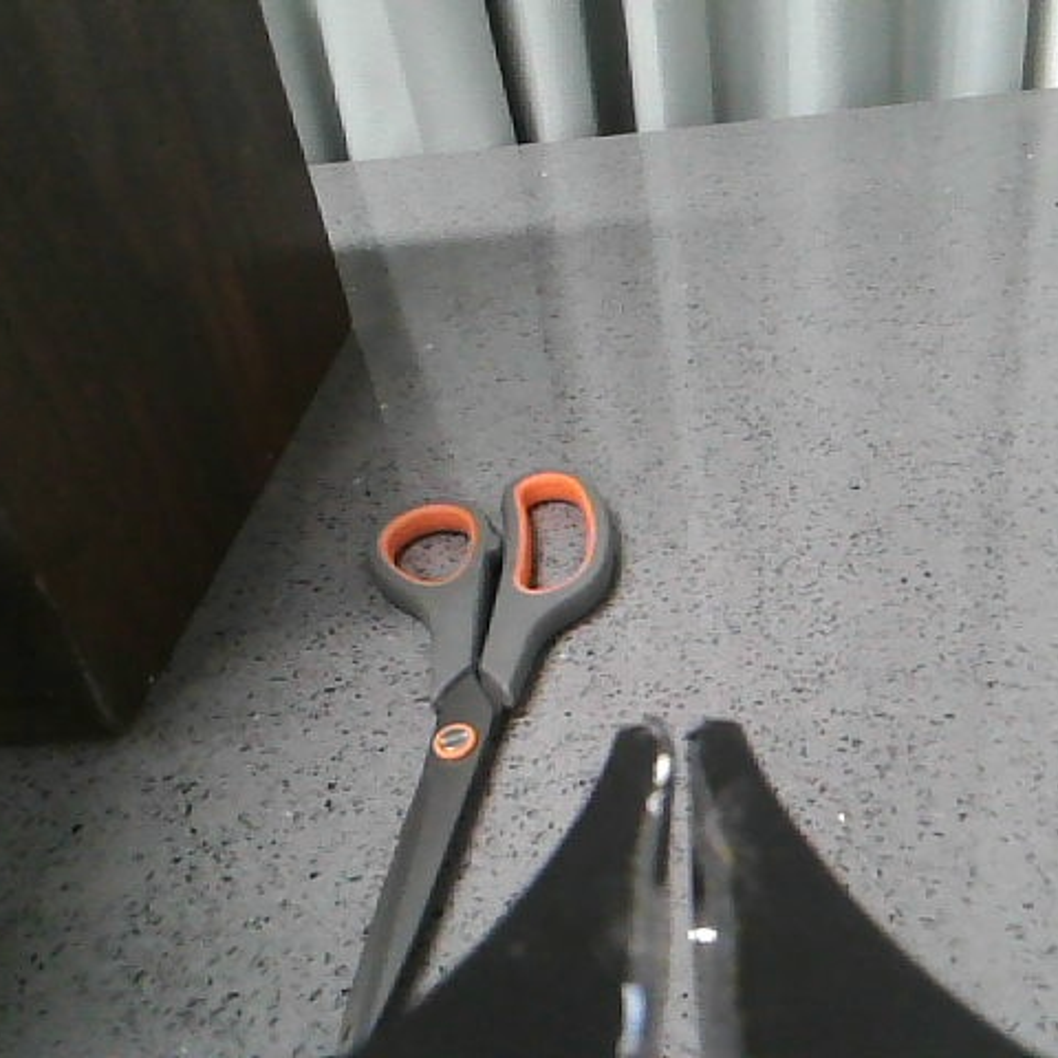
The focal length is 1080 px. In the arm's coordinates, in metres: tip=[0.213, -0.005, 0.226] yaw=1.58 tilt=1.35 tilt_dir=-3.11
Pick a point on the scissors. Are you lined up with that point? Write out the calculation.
Scissors: at (490, 629)
Going straight down, the gripper lands: below the picture
Gap right in the picture ~ -0.064 m
Gap up in the picture ~ 0.156 m
Picture right, in the arm's axes = (cos(yaw), sin(yaw)) = (cos(1.58), sin(1.58)) = (-0.009, 1.000)
Picture up, in the arm's axes = (-sin(yaw), cos(yaw)) = (-1.000, -0.009)
Move = gap right * picture right + gap up * picture up = -0.064 * (-0.009, 1.000) + 0.156 * (-1.000, -0.009) = (-0.155, -0.065) m
Target = tip + move = (0.213, -0.005) + (-0.155, -0.065) = (0.058, -0.070) m
Distance to move = sqrt((-0.155)**2 + (-0.065)**2) = 0.168 m
Lined up (within 0.02 m)? 0.168 >= 0.02, so no
